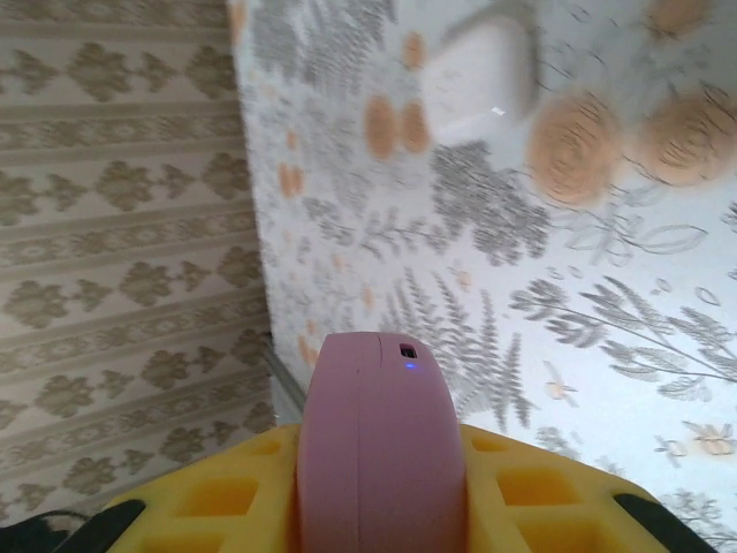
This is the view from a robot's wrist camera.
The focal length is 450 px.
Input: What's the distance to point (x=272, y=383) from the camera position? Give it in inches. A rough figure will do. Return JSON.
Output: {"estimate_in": 29}
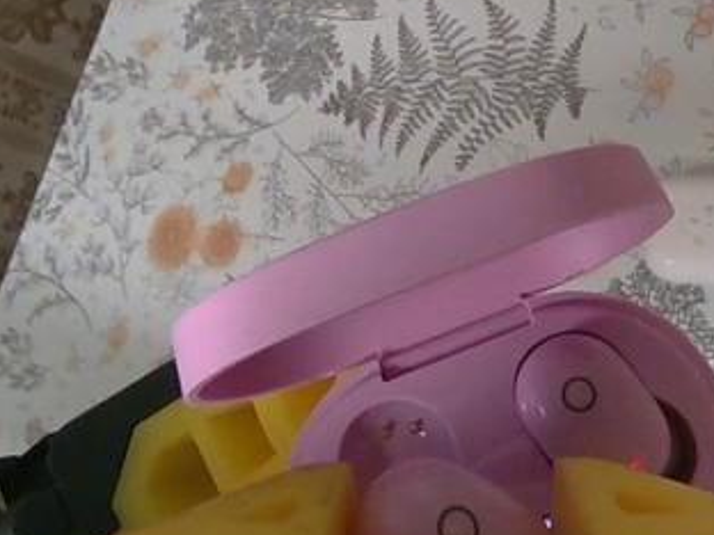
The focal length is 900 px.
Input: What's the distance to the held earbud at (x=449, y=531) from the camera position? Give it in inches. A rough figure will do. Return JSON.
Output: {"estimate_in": 3}
